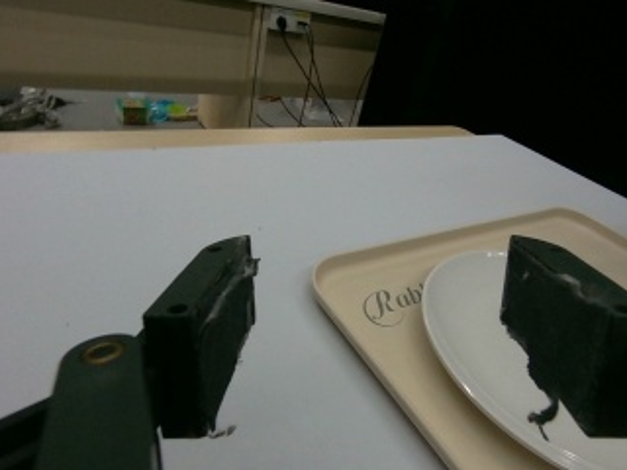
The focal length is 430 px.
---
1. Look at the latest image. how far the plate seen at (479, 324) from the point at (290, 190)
Looks like 21.3 cm.
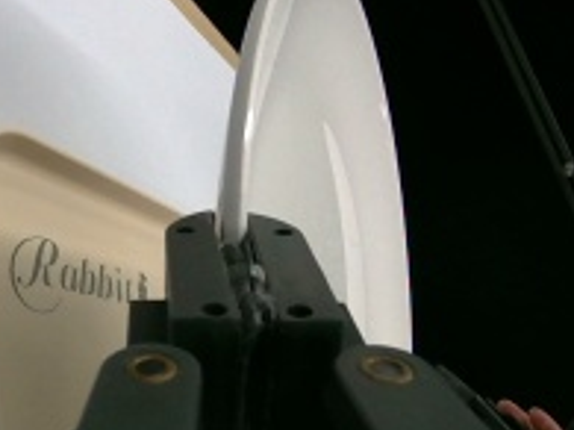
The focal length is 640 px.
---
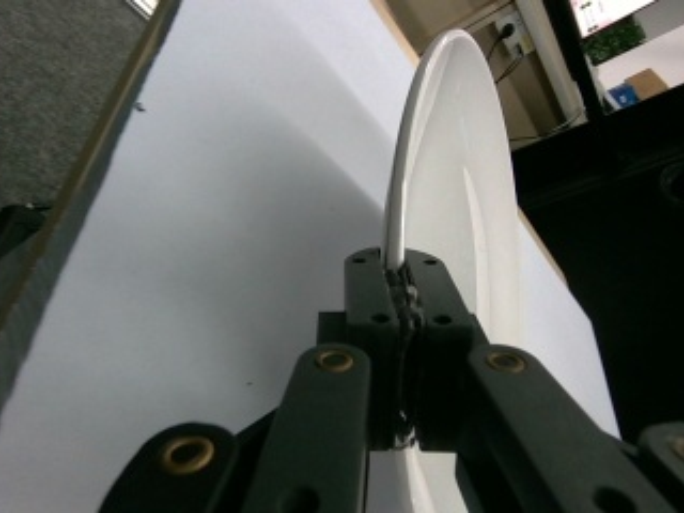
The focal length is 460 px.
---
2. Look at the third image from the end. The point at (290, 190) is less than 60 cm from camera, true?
yep
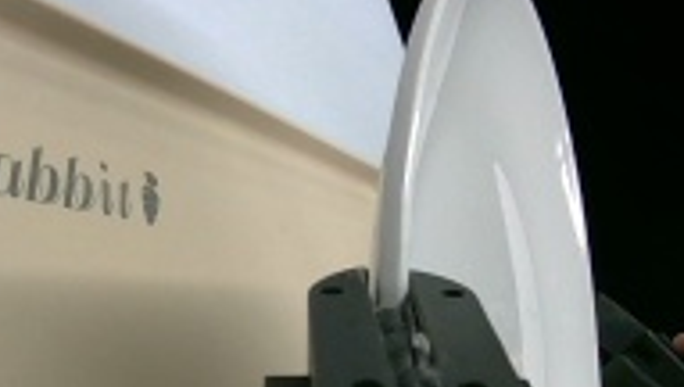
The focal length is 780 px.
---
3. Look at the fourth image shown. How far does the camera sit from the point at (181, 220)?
It's about 26.4 cm away.
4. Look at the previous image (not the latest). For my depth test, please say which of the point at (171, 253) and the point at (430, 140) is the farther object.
That's the point at (430, 140).
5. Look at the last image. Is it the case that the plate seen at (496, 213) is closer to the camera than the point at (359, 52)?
yep
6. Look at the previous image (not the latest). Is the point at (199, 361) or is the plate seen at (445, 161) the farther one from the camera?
the plate seen at (445, 161)
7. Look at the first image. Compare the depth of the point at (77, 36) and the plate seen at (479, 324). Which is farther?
Probably the point at (77, 36).
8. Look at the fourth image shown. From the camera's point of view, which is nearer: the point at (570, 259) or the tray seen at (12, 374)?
the tray seen at (12, 374)
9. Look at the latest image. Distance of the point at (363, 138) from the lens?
50.7 cm or so.
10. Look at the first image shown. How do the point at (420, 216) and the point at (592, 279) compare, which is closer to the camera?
I'd say the point at (592, 279).
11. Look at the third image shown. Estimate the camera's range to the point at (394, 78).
Close to 33.9 cm.
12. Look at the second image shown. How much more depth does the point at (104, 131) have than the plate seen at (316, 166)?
Depth difference is 9.7 cm.
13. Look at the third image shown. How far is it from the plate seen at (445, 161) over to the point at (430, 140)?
1.7 cm
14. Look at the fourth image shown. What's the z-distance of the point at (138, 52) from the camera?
The depth is 25.4 cm.
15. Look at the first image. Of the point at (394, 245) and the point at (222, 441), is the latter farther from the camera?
nope
